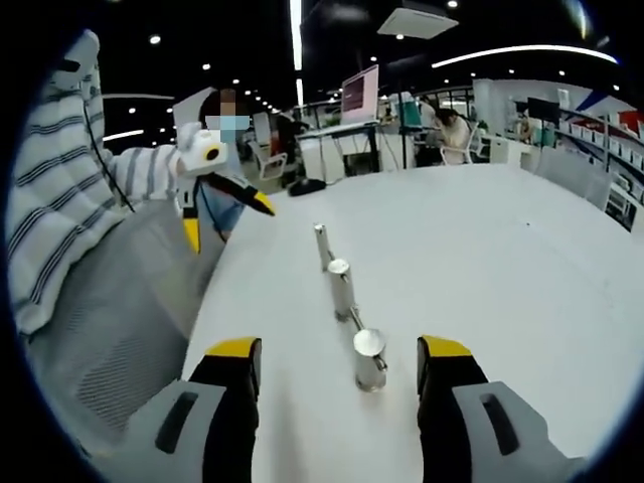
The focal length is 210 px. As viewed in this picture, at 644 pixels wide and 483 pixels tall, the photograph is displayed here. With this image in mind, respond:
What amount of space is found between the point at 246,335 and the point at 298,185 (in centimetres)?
47.8

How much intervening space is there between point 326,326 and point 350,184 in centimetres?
48.5

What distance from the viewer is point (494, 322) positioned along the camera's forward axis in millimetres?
161

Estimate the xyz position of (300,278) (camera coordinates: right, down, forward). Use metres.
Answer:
(-0.043, 0.043, 0.277)

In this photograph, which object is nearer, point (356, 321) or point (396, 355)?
point (396, 355)

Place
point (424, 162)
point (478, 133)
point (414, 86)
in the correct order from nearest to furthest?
point (414, 86) → point (424, 162) → point (478, 133)

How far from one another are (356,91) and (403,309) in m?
0.925

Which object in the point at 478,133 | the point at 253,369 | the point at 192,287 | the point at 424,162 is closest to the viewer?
the point at 253,369

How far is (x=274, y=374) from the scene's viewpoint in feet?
0.530

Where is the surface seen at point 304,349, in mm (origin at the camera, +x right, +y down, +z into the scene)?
(-27, 98, 184)

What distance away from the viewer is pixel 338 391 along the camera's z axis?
0.143m

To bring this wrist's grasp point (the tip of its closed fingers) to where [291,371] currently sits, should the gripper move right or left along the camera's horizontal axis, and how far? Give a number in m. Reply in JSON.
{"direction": "left", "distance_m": 0.041}

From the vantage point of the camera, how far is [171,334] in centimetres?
20.7

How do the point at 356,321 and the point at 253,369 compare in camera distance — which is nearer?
the point at 253,369

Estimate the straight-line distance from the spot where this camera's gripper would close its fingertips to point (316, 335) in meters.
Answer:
0.079

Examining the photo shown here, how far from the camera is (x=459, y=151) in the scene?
1.760 m

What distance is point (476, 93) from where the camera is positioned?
3445mm

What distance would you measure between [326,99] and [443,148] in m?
4.090

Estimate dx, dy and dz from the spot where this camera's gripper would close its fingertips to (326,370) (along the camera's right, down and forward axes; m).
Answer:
(-0.010, 0.046, 0.036)

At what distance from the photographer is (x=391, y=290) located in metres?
0.233

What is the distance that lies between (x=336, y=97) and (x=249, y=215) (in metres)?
5.522

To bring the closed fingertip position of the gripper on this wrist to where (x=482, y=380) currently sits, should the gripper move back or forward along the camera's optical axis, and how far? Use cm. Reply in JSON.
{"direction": "back", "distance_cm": 7.2}

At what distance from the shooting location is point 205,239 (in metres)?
0.367

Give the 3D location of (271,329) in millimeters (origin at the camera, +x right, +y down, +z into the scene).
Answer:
(-66, 90, 209)

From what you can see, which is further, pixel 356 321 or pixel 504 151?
pixel 504 151

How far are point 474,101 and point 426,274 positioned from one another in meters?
6.126

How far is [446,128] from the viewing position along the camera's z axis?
1.735 m
